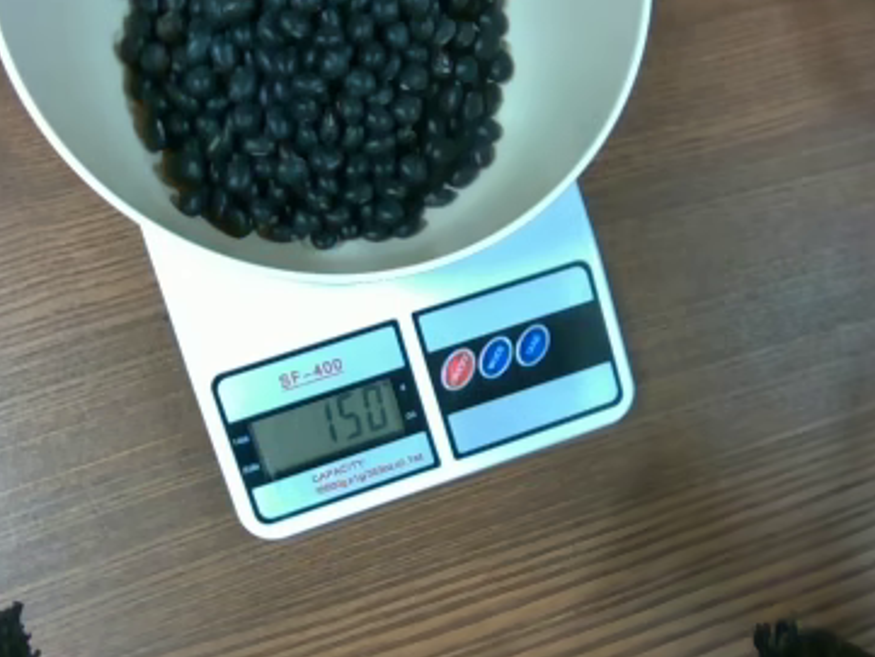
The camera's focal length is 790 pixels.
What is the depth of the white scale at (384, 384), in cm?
28.1
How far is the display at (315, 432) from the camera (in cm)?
27.8
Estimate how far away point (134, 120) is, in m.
0.240
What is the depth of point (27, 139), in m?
0.283
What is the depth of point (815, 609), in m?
0.323
